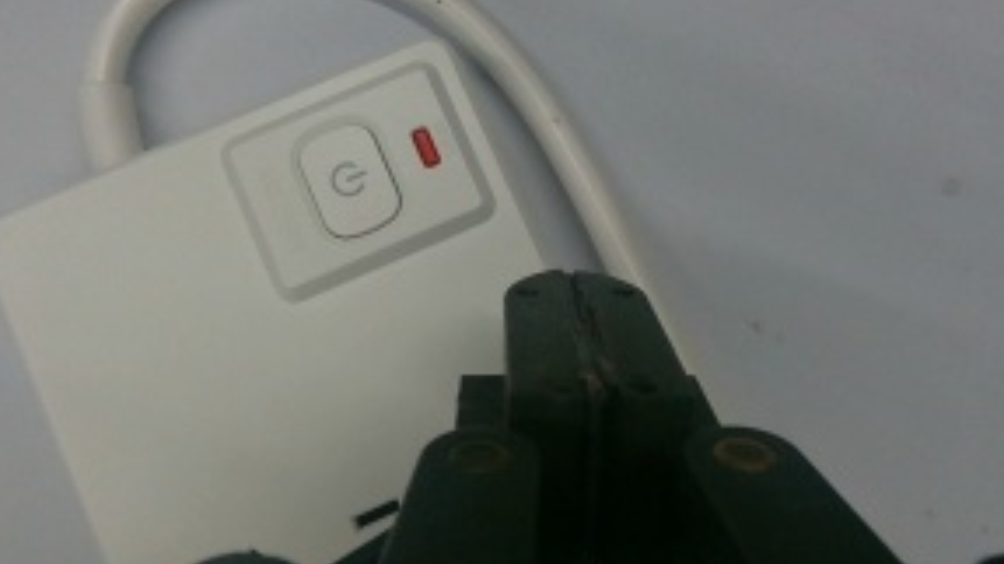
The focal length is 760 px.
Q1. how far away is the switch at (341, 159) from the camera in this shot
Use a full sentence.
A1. In camera coordinates, the switch at (341, 159) has a depth of 12.4 centimeters.

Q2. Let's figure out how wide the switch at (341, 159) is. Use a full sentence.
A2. The true width of the switch at (341, 159) is 1.2 centimeters.

